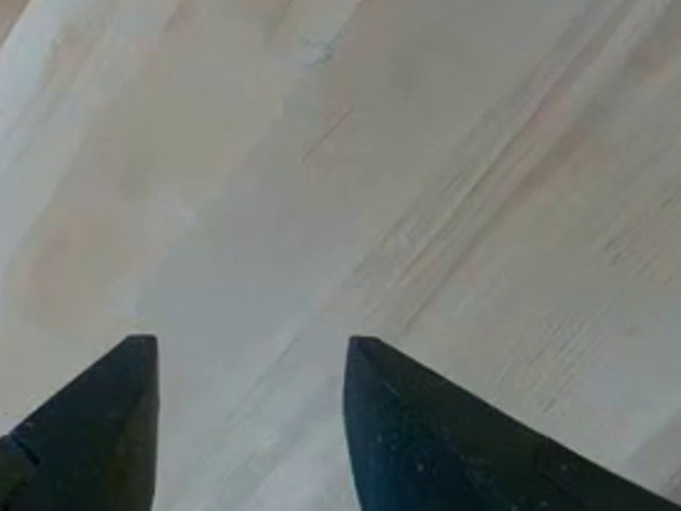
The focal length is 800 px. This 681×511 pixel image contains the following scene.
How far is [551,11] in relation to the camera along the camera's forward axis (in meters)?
0.220

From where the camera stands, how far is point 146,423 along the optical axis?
8.5 centimetres

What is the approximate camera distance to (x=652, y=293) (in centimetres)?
22.7

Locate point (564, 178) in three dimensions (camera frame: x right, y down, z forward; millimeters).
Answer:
(58, -21, 226)

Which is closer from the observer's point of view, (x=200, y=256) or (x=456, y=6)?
(x=456, y=6)

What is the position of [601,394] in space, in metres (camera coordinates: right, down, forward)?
(0.069, 0.037, 0.233)

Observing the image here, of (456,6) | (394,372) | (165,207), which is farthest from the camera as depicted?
(165,207)

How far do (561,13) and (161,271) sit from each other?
136mm

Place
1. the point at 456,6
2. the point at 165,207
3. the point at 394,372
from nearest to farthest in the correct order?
the point at 394,372
the point at 456,6
the point at 165,207

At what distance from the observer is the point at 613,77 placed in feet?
0.722

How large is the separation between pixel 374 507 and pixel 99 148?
0.182m

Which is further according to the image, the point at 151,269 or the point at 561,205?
the point at 151,269

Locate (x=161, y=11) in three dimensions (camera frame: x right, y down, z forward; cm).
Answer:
(-5.5, -7.5, 23.6)

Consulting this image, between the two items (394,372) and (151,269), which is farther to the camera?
(151,269)

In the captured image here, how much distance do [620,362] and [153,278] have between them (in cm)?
13.6

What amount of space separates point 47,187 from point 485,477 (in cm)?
21.4

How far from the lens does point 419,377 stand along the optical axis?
0.095 metres

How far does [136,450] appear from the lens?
0.264 ft

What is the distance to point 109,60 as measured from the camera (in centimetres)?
24.1

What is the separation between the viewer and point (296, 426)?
0.816 ft

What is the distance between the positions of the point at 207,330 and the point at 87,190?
0.197 ft

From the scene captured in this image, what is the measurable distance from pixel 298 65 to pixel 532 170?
2.79 inches

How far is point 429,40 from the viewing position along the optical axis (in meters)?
0.226
